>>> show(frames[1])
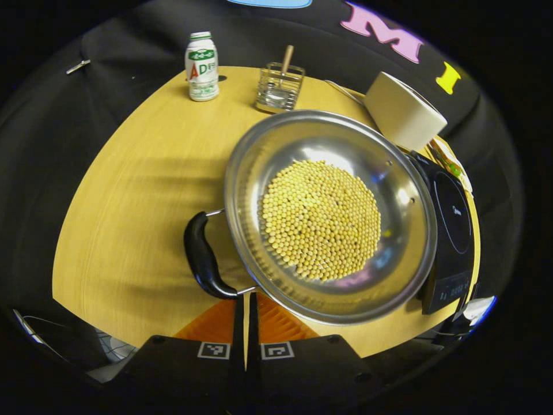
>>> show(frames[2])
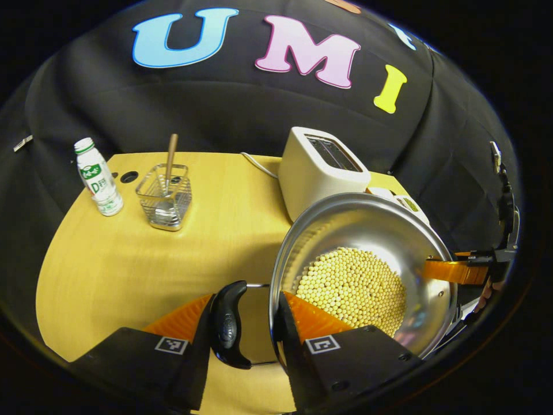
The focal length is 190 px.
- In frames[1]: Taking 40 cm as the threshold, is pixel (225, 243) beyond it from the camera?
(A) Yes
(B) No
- B
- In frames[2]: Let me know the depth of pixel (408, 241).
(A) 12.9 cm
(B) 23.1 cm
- B
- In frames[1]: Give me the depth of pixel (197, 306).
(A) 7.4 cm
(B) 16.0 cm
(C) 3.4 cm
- B
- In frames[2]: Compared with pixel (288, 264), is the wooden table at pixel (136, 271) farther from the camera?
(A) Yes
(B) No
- A
